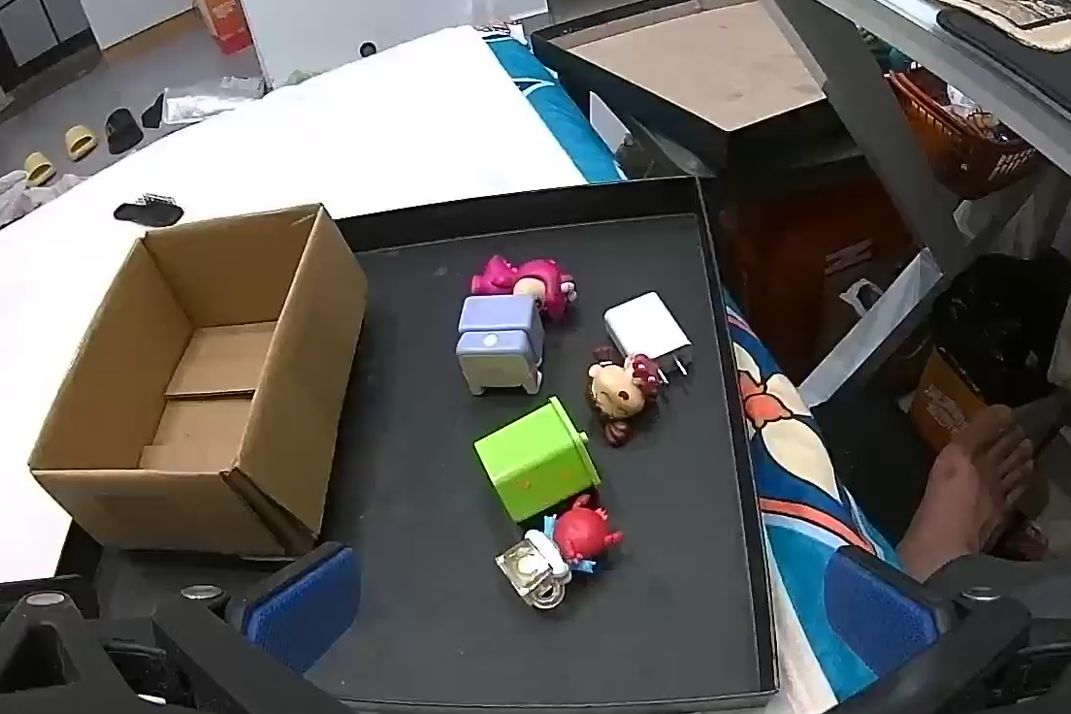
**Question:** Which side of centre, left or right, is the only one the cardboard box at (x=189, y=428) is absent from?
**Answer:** right

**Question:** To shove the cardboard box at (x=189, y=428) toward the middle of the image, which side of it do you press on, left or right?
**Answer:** left

